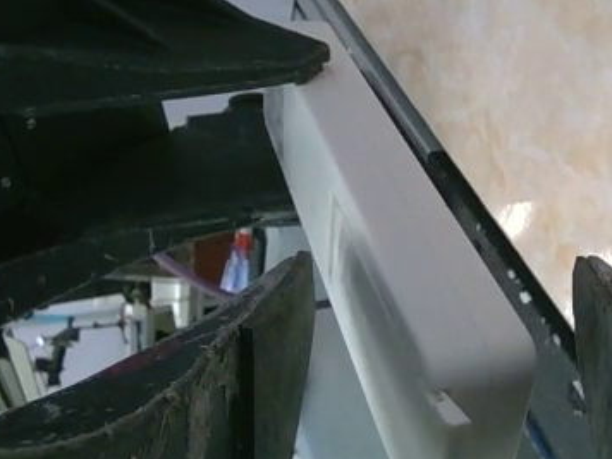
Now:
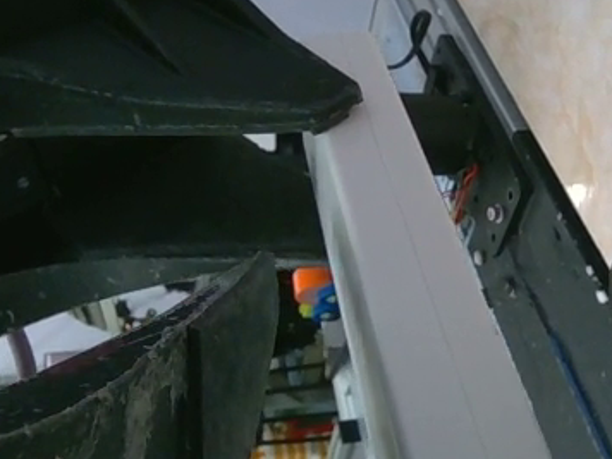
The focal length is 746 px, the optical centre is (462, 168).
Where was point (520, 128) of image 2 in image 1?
[433, 148]
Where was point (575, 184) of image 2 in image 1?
[489, 193]
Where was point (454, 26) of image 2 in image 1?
[365, 63]
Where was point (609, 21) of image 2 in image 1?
[504, 31]
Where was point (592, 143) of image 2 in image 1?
[501, 149]
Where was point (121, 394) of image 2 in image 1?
on the gripper
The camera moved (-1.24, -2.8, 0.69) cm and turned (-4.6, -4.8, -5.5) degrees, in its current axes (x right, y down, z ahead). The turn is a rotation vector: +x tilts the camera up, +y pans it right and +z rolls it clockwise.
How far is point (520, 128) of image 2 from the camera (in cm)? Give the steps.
In image 1: (433, 148)
Lens distortion: small
Corrected for the turn = (433, 148) rotated by (4.6, 4.8, 5.5) degrees = (500, 88)
Disparity in y = 88 − 128 = -40 px
Pixels from centre = 88 − 168 = -80 px
Depth = (focal length × move down − pixels from centre × move ahead) / disparity = (746 × (-2.8) − (-80) × 0.69) / (-40) = (-2088.8 − (-55.2)) / (-40) = -2033.6 / (-40) = 50.8 cm
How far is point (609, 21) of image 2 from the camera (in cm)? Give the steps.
In image 1: (504, 31)
Lens distortion: small
Corrected for the turn = (504, 31) rotated by (4.6, 4.8, 5.5) degrees = (585, -26)
Disparity in y = -26 − 21 = -47 px
Pixels from centre = -26 − 168 = -194 px
Depth = (focal length × move down − pixels from centre × move ahead) / disparity = (746 × (-2.8) − (-194) × 0.69) / (-47) = (-2088.8 − (-133.86)) / (-47) = -1954.94 / (-47) = 41.6 cm
